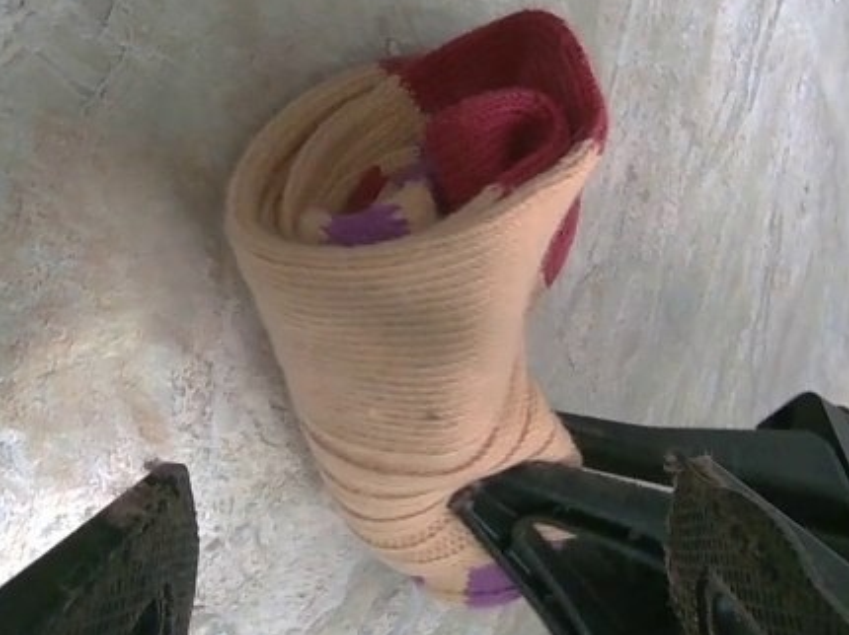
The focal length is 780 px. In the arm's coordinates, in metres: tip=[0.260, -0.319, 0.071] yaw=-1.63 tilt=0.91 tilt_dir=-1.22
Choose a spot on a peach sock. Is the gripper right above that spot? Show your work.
Peach sock: pixel (397, 334)
Spot straight below the gripper: (160, 389)
Offset right in the image ≈ 0.018 m
Offset up in the image ≈ 0.013 m
Image right, in the arm's axes = (cos(yaw), sin(yaw)) = (cos(-1.63), sin(-1.63)) = (-0.059, -0.998)
Image up, in the arm's axes = (-sin(yaw), cos(yaw)) = (0.998, -0.059)
Move = offset right * image right + offset up * image up = 0.018 * (-0.059, -0.998) + 0.013 * (0.998, -0.059) = (0.012, -0.019) m
New position = tip + move = (0.260, -0.319) + (0.012, -0.019) = (0.272, -0.338) m
Distance to move = sqrt(0.012^2 + (-0.019)^2) = 0.022 m
Lined up (within 0.02 m)? 0.022 >= 0.02, so no
